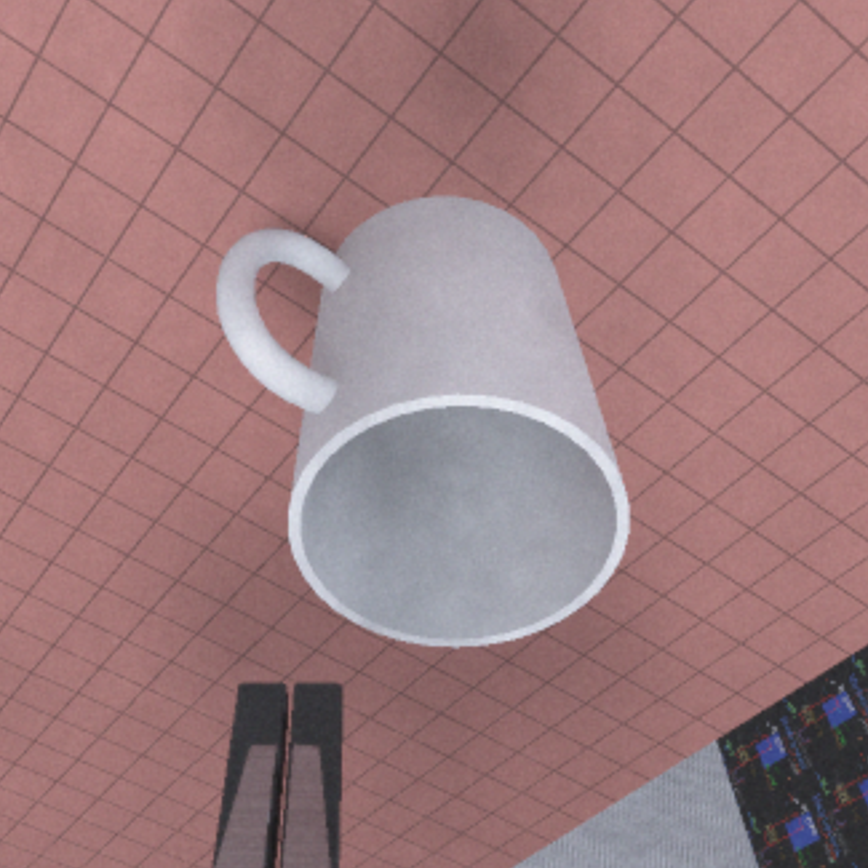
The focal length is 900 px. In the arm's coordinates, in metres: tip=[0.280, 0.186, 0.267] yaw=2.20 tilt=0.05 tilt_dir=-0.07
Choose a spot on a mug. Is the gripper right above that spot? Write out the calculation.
Mug: pixel (442, 479)
Spot straight below the gripper: (349, 206)
Error right in the image ≈ 0.033 m
Error up in the image ≈ -0.076 m
Image right, in the arm's axes = (cos(yaw), sin(yaw)) = (cos(2.20), sin(2.20)) = (-0.589, 0.808)
Image up, in the arm's axes = (-sin(yaw), cos(yaw)) = (-0.808, -0.589)
Move = error right × image right + error up × image up = 0.033 × (-0.589, 0.808) + (-0.076) × (-0.808, -0.589) = (0.042, 0.071) m
Target = tip + move = (0.280, 0.186) + (0.042, 0.071) = (0.322, 0.257) m
Distance to move = √(0.042² + 0.071²) = 0.082 m
Lined up (within 0.02 m)? 0.082 ≥ 0.02, so no
